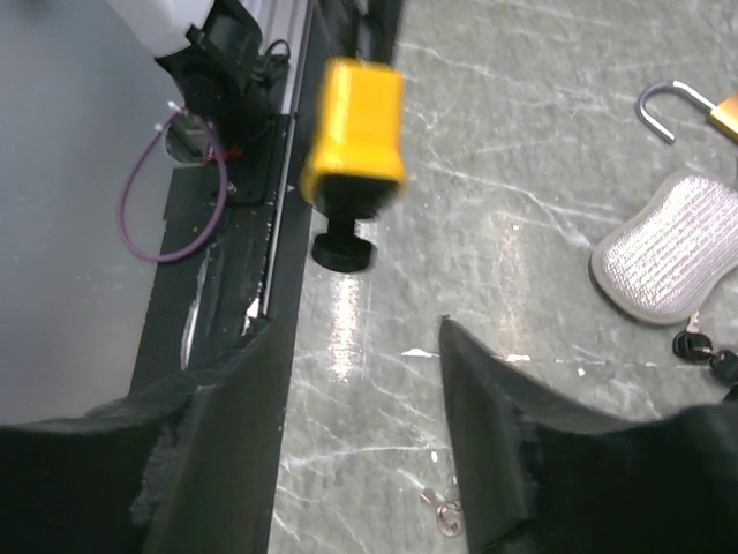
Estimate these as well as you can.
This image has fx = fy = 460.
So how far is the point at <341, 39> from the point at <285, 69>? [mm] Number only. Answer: 437
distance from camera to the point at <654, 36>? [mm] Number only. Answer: 482
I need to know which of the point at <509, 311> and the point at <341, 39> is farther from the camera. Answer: point at <509, 311>
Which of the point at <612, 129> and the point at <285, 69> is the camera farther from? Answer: point at <285, 69>
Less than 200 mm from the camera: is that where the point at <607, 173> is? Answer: No
